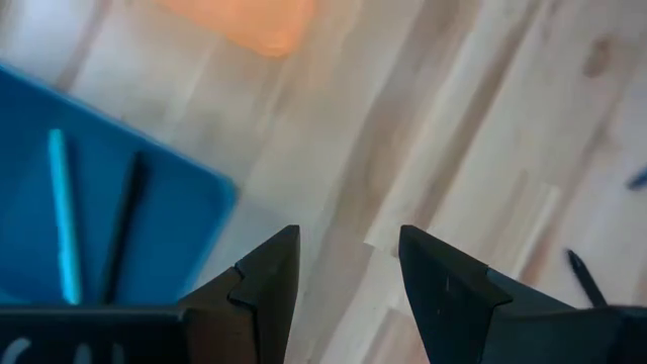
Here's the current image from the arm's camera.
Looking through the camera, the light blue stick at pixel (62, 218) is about 25.8 cm away.
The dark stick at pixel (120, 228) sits 26.1 cm from the camera.
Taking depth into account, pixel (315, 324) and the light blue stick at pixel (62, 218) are 22.2 cm apart.
